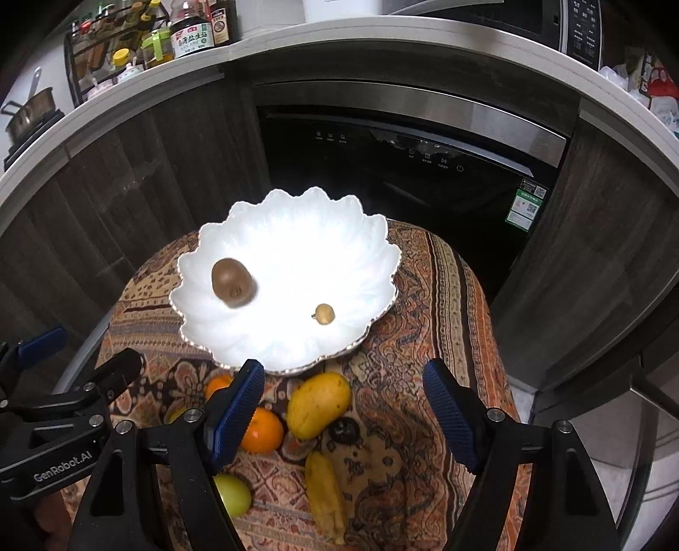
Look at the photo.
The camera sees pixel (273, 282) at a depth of 35.3 cm.
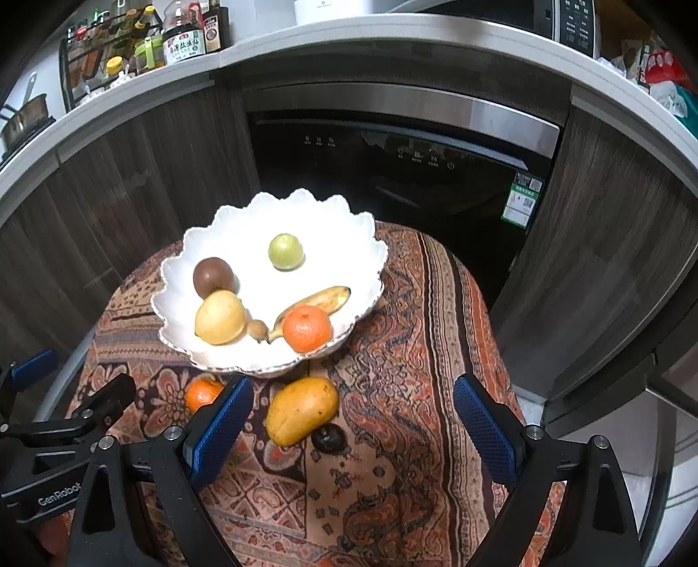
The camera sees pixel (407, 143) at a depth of 36.4 cm.
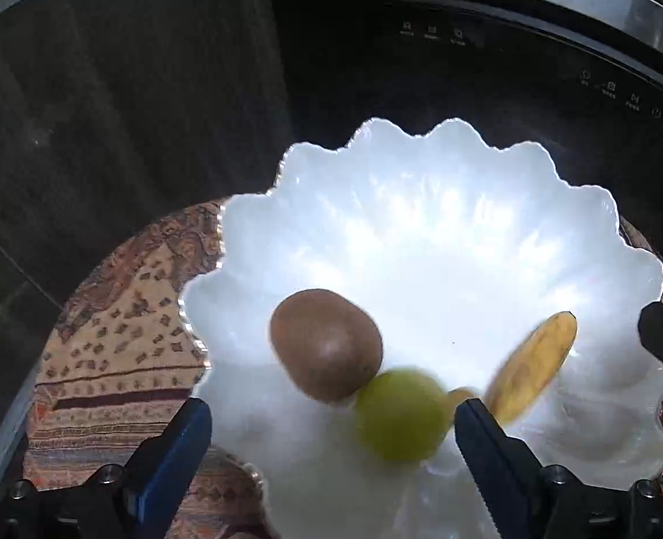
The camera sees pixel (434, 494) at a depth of 14.7 cm.
